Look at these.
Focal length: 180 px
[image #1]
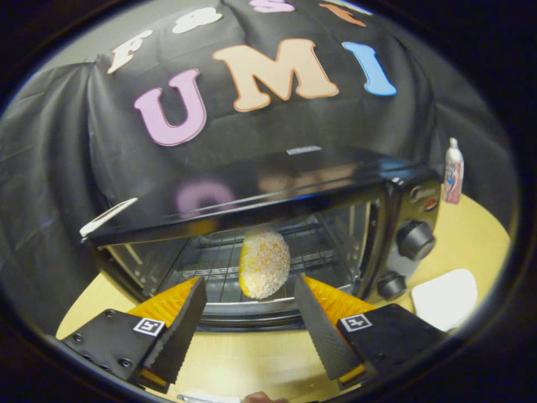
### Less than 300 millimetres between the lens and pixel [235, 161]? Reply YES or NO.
NO

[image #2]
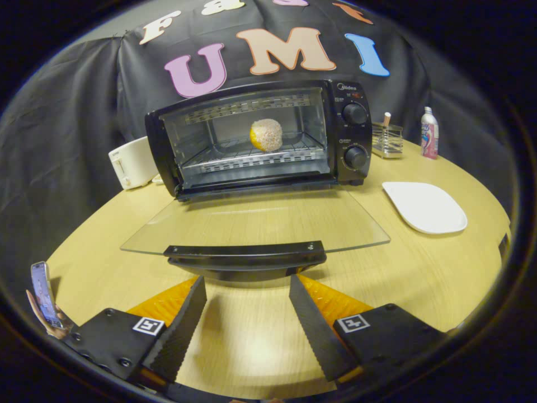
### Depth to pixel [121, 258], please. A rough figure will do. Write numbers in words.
one hundred ninety-one millimetres

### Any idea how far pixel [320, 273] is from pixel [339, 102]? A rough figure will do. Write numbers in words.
two hundred forty-two millimetres

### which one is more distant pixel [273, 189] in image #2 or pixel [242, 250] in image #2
pixel [273, 189] in image #2

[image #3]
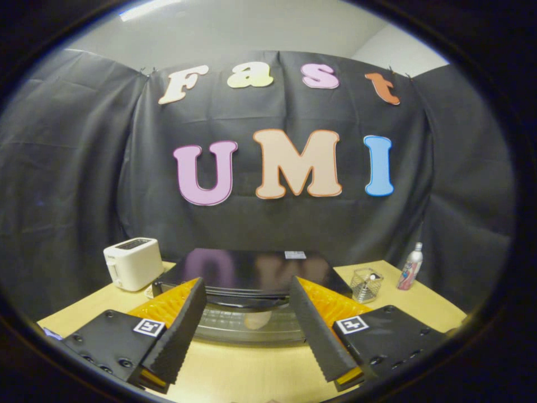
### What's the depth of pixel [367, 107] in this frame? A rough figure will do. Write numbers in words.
six hundred seventy-four millimetres

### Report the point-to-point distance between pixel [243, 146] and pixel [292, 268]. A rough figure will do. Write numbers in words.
five hundred seventy-eight millimetres

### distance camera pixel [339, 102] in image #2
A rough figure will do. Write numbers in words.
two hundred three millimetres

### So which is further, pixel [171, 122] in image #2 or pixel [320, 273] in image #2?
pixel [171, 122] in image #2

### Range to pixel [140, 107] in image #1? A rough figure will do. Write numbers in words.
four hundred ninety millimetres

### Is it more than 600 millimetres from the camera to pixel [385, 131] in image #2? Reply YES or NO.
NO

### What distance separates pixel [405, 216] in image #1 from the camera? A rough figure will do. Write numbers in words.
one hundred four millimetres

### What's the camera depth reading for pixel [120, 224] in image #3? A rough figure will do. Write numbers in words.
seven hundred thirty-seven millimetres

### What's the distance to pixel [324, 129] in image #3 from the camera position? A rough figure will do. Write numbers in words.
six hundred ninety-six millimetres

